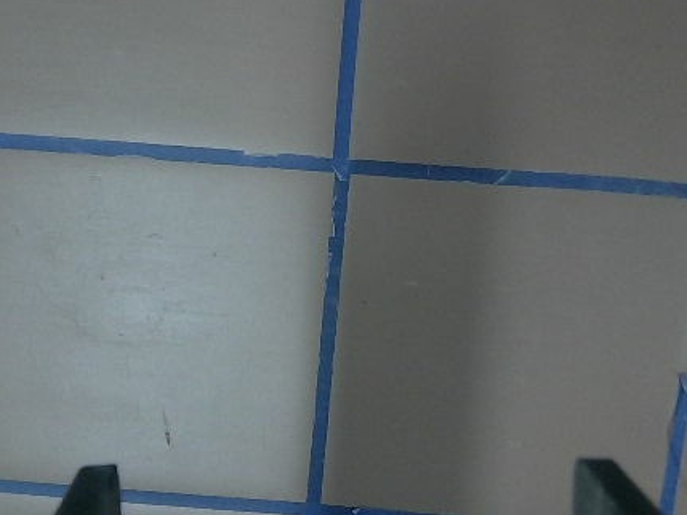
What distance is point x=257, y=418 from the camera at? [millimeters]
509
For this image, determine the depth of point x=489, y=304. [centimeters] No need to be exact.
50
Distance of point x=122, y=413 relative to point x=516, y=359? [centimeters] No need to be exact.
27
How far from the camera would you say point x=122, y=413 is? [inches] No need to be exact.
20
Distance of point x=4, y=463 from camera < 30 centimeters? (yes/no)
No.
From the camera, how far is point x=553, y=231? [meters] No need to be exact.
0.49
